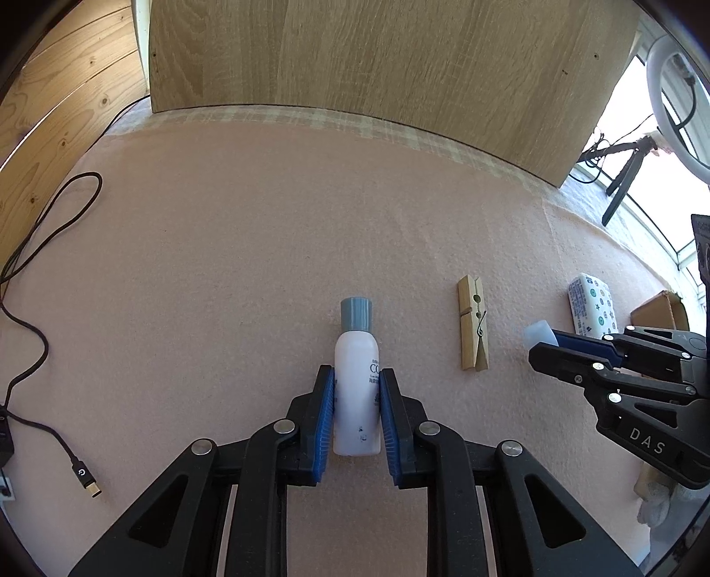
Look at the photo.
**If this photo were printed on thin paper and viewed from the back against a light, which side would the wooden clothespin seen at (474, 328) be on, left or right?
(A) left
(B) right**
A

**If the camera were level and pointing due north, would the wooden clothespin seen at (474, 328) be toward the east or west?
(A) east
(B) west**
A

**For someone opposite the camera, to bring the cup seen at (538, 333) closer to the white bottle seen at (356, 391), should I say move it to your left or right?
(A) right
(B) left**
A

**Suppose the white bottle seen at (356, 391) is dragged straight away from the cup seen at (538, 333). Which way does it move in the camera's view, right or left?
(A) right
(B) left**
B

